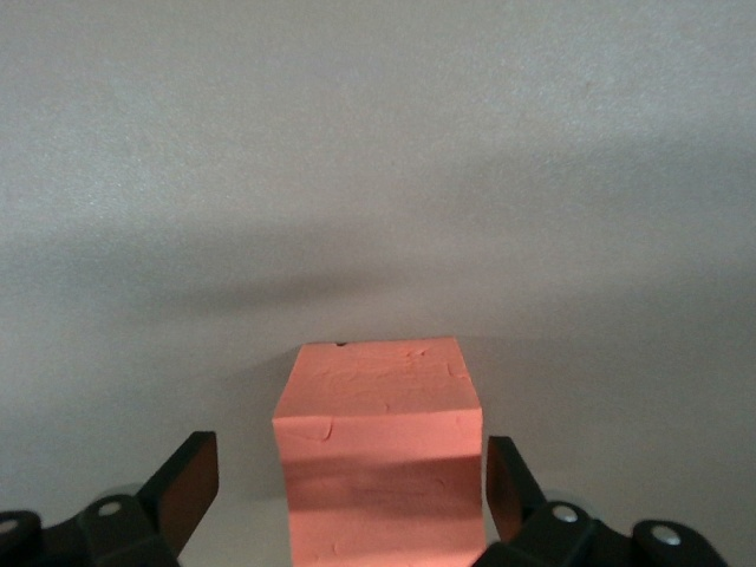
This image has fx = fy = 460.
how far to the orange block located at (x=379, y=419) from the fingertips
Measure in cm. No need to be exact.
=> Distance is 4 cm.
